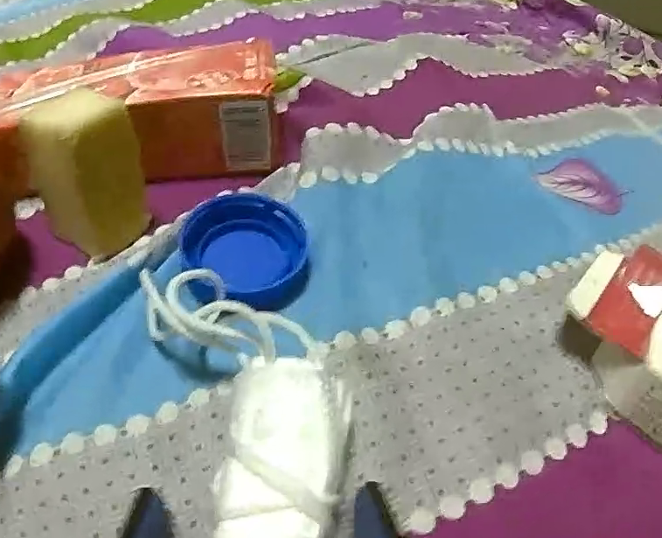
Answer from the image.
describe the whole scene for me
Close view of a multicolored patterned cloth with several small items spread across it. A blue cap sits near a bundle of white string, with a pale yellow block and a red-orange box behind them on the left. A red and white object is partly cut off at the right edge, and two dark gripper tips show at the bottom.
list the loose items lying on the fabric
red-orange box, pale yellow block, blue cap, white string bundle, red and white object
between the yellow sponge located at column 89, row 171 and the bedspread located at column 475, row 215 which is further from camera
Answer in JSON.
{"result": "bedspread"}
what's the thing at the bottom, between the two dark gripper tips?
bundle of white string
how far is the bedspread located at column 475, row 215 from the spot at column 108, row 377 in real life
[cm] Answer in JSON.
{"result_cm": 13.4}
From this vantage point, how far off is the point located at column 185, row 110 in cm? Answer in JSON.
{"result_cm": 18.4}
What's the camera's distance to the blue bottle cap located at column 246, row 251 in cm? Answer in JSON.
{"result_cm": 16.8}
